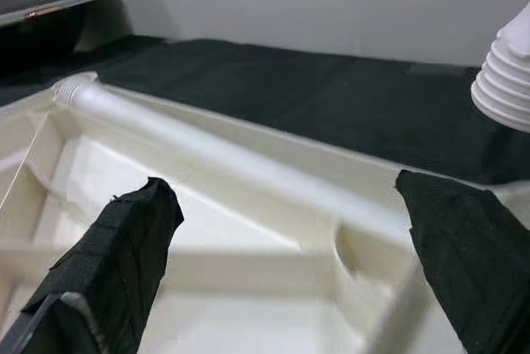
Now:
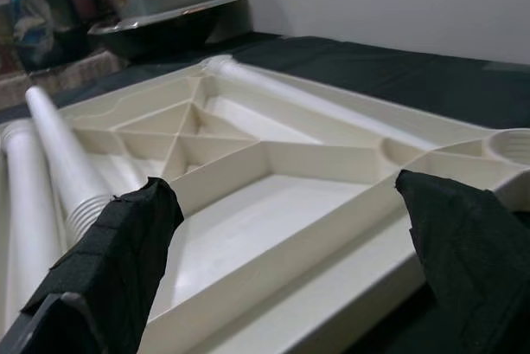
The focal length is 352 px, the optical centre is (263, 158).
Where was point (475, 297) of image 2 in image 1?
on the gripper
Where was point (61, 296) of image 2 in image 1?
on the gripper
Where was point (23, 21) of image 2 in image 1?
out of view
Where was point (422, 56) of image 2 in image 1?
[336, 59]
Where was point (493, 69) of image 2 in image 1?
[419, 73]
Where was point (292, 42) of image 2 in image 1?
[181, 47]
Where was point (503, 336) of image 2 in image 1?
on the gripper
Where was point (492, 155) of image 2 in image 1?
hidden
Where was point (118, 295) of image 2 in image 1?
on the gripper
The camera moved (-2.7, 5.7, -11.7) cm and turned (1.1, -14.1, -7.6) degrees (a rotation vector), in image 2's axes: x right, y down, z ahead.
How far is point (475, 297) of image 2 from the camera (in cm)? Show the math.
In image 1: it moves with the camera, so can't triangulate
Depth ≈ 6.8 cm
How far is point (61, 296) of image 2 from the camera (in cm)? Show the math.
In image 1: it moves with the camera, so can't triangulate
Depth ≈ 5.6 cm
